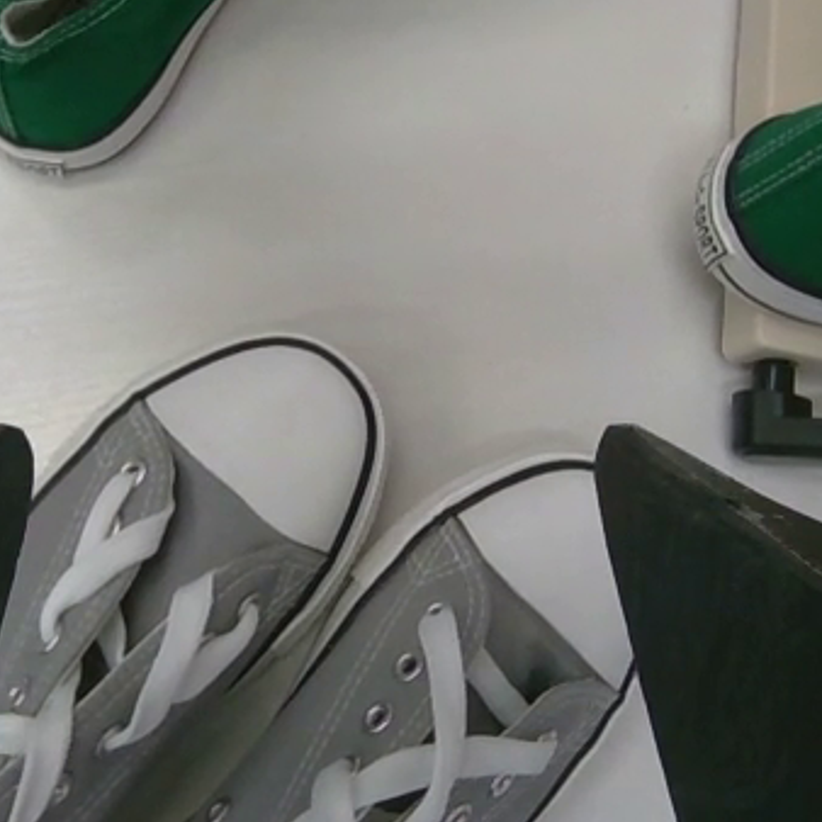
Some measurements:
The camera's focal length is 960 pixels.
Q: Turn this picture upside down. Is the green shoe at (83, 27) then on the right or left of the white toe cap at (273, 419)?
A: right
Q: To tow the grey shoe at (468, 679) farther from the white toe cap at (273, 419), which way should the robot drag it, left or right?
A: right
Q: Which one, the green shoe at (83, 27) or the grey shoe at (468, 679), is not the leftmost of the two?
A: the grey shoe
